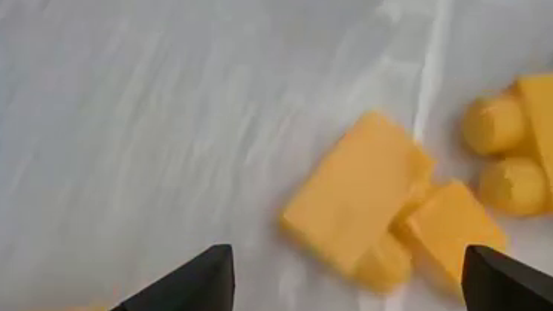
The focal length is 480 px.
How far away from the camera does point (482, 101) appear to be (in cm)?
22.0

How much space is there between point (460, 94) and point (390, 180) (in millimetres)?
80

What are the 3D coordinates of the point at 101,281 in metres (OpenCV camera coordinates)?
(-0.076, 0.055, 0.209)

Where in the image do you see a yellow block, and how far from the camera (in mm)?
(359, 197), 195 mm

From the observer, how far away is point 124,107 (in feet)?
0.755

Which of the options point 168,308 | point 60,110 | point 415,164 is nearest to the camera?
point 168,308

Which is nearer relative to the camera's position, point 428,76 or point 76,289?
point 76,289

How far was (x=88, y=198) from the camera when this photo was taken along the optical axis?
21.8 centimetres

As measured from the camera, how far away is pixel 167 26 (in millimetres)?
243

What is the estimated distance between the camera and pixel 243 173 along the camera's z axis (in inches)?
8.92

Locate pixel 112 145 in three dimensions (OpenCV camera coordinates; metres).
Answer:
(-0.075, -0.004, 0.225)

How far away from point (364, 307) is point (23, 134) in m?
0.173

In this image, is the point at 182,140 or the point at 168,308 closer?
the point at 168,308

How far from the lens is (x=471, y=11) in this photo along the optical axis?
260 mm

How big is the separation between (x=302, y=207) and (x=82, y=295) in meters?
0.103

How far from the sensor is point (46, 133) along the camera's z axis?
22.4cm

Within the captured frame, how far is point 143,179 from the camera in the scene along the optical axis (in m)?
0.222

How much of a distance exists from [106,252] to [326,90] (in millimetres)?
127
